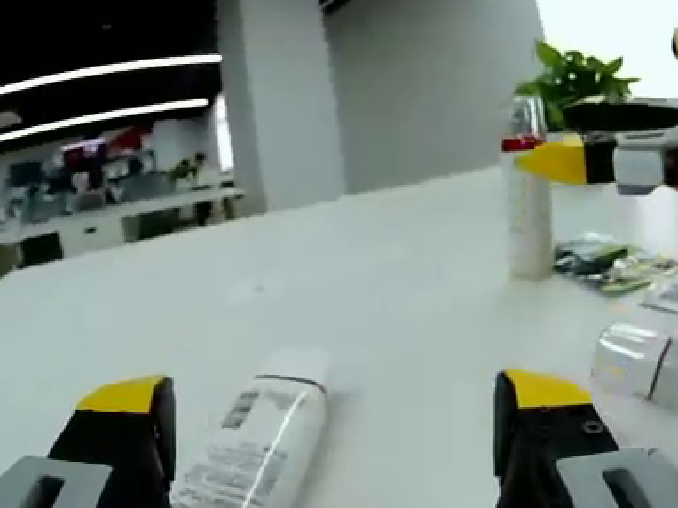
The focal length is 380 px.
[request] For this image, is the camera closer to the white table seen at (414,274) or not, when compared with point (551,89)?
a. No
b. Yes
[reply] b
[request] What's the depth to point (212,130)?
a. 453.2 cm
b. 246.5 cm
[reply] a
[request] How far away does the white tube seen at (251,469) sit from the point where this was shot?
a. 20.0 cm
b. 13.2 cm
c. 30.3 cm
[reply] b
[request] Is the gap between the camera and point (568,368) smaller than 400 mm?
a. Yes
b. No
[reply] a
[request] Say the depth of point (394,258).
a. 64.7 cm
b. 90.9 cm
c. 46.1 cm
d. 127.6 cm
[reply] c
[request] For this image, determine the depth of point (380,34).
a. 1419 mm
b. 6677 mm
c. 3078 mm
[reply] c
